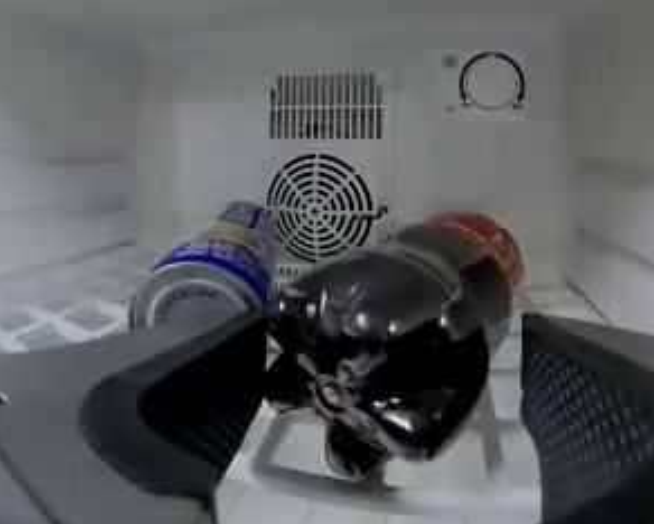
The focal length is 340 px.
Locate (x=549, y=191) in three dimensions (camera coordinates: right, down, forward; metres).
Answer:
(0.150, -0.040, 0.195)

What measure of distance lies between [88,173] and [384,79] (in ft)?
0.795

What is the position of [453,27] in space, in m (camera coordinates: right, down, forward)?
(0.083, -0.154, 0.177)

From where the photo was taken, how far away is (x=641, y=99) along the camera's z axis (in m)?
0.093

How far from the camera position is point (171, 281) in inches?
5.24

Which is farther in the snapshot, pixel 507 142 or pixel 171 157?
pixel 171 157

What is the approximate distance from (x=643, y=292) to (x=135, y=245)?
35.9cm

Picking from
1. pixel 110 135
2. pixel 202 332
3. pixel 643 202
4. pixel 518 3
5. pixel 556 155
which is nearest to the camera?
pixel 202 332

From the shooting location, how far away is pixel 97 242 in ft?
0.868

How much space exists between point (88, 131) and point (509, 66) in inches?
12.70

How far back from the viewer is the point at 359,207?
0.238 metres

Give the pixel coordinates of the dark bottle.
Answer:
(422, 285)

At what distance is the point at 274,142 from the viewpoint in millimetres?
252

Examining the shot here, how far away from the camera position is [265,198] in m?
0.266

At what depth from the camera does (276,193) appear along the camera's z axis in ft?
0.832

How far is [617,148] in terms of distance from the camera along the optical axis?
0.400 ft

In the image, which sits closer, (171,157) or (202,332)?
(202,332)

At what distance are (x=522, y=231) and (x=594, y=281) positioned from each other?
6.1cm
